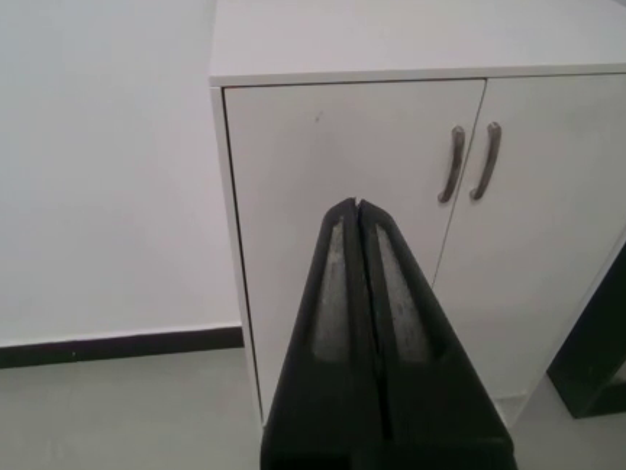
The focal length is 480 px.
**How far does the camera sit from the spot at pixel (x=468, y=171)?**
Somewhere near 0.494 m.

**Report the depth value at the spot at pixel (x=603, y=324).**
It's 0.830 m away.

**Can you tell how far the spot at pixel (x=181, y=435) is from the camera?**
I'd estimate 0.941 m.

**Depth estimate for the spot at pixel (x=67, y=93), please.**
I'd say 0.655 m.

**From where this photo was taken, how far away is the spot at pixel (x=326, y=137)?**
It's 0.437 m away.

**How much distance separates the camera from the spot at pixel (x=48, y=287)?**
That's 0.891 m.

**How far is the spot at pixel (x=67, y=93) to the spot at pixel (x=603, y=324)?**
They're about 0.940 m apart.

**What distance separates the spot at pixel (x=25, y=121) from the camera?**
The depth is 0.672 m.

